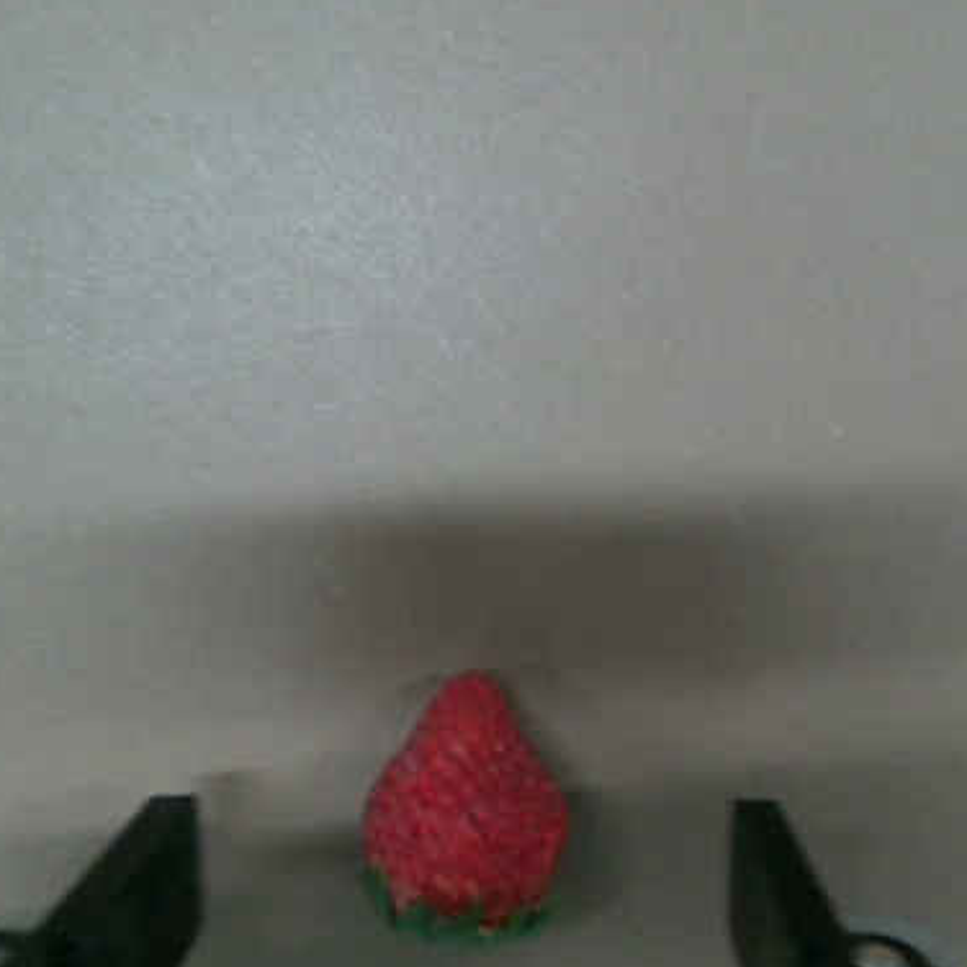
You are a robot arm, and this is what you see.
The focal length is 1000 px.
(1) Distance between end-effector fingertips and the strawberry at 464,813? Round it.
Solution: roughly 2 cm
